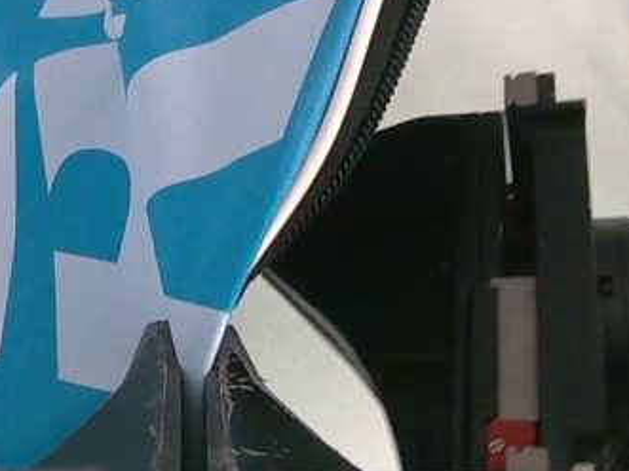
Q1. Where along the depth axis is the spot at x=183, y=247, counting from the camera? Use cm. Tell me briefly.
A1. About 13.5cm.

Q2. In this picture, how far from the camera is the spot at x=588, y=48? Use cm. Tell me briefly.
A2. Close to 42.8cm.

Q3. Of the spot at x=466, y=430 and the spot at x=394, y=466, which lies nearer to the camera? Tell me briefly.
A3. the spot at x=466, y=430

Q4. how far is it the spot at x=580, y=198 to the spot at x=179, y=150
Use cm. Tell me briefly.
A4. Close to 8.1cm.

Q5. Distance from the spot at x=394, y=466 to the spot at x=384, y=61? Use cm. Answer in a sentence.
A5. It's about 25.0cm.

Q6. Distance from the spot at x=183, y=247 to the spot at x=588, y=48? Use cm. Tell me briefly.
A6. Roughly 35.5cm in a straight line.

